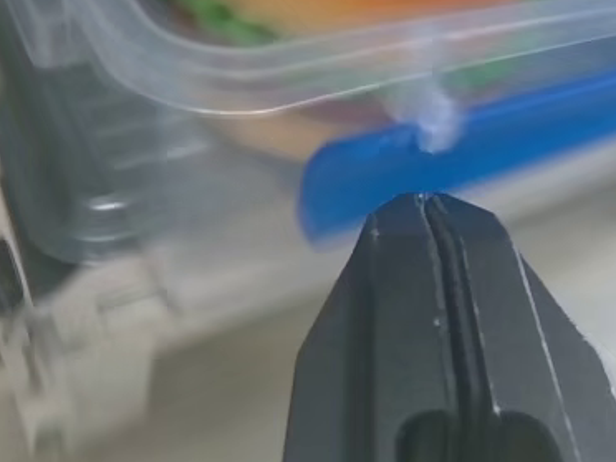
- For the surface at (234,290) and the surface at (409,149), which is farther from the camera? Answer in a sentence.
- The surface at (234,290) is more distant.
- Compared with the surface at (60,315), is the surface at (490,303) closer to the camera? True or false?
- True
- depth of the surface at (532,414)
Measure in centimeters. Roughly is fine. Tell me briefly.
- About 6 cm.
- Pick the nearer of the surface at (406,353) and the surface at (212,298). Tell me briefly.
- The surface at (406,353).
